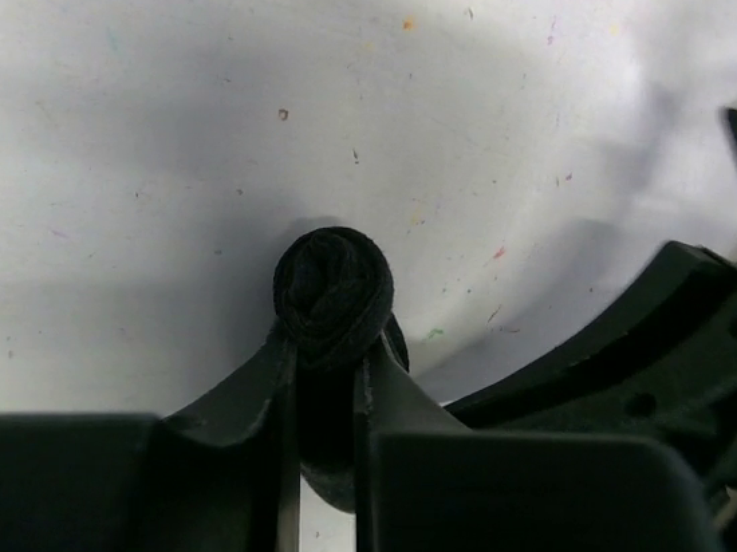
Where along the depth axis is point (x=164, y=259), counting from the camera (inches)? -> Roughly 5.2in.
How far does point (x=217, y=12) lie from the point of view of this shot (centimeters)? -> 11.6cm from the camera.
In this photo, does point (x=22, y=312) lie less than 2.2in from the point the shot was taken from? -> no
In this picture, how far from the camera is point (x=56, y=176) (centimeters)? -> 11.3cm from the camera.
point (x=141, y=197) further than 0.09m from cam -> yes
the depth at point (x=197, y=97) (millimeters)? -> It's about 121mm away.
